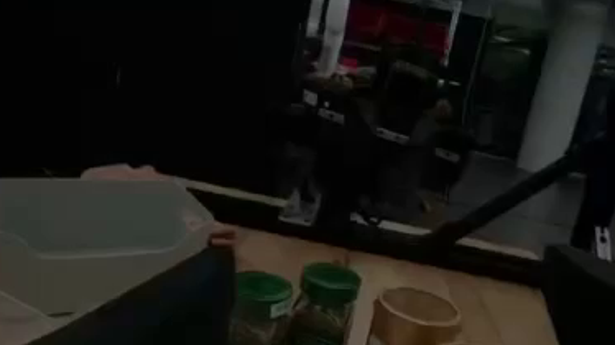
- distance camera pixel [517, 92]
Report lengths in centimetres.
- About 447.5 centimetres.
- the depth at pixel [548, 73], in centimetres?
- I'd estimate 441.8 centimetres.
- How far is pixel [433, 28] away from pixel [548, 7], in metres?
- approx 1.014 metres
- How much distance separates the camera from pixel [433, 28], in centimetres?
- Roughly 433.9 centimetres from the viewpoint.
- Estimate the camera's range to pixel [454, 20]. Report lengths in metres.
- The camera is 4.296 metres from pixel [454, 20].
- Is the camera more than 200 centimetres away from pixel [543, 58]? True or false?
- true
